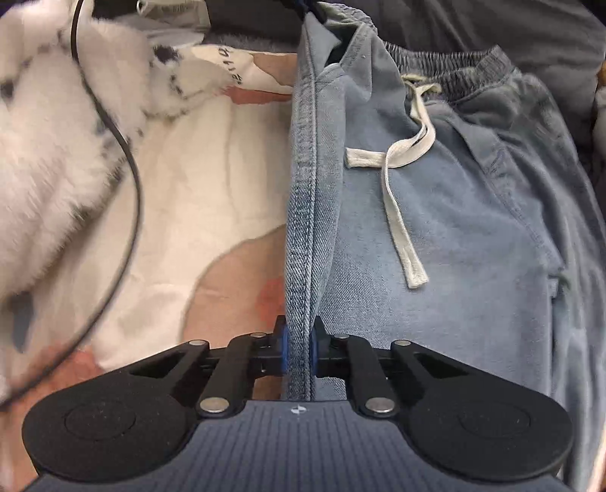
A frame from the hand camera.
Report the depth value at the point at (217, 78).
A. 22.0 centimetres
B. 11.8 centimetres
A
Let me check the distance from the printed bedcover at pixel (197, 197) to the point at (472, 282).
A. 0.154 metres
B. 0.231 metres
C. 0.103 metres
B
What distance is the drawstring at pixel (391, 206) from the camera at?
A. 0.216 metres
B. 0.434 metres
A
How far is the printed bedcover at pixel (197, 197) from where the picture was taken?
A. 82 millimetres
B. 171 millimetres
B
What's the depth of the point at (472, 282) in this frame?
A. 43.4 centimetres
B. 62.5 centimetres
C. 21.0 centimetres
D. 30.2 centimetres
C
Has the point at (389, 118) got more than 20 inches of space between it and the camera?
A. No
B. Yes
A
